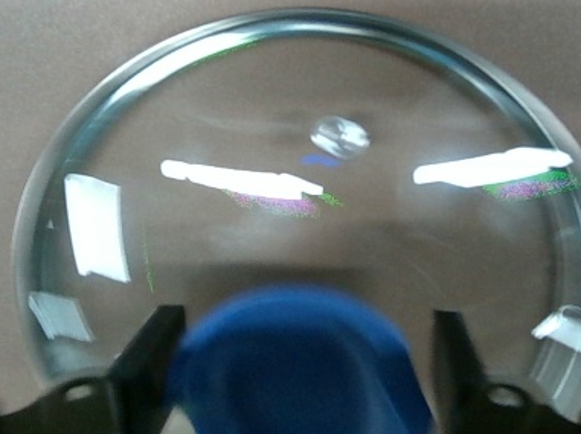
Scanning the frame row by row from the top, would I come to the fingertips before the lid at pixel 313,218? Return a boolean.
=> False.
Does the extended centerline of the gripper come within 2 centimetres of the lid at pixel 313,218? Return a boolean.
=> False
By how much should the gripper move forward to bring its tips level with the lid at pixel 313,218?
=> 1.4 centimetres.
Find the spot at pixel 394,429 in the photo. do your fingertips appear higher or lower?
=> Higher.
